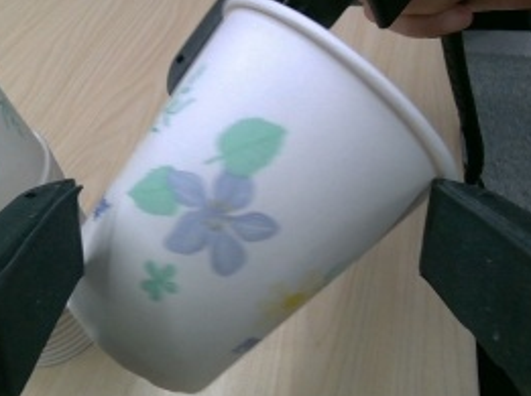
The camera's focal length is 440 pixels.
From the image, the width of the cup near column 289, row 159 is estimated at 6.2 centimeters.
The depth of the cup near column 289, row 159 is 9.9 centimeters.
